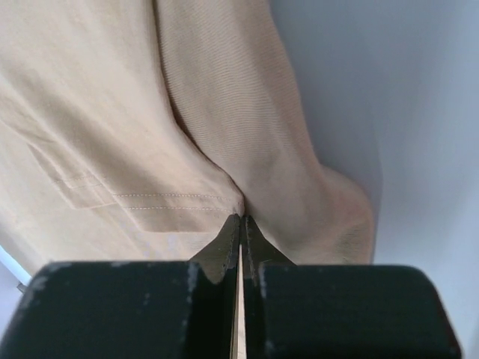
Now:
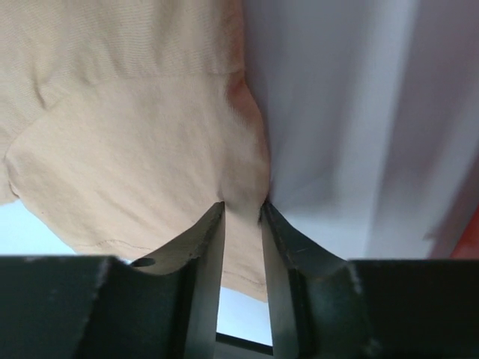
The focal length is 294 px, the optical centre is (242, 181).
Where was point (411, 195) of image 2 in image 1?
out of view
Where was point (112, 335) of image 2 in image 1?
on the gripper
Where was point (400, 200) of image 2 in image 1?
out of view
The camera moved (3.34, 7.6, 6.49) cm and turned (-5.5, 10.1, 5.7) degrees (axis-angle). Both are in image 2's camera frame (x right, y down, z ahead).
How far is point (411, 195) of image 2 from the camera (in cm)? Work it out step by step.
Match in image 1: out of view, so can't triangulate
Depth by eye ~ 11.9 cm
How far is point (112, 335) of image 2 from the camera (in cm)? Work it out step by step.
Match in image 1: it moves with the camera, so can't triangulate
Depth by eye ~ 3.5 cm
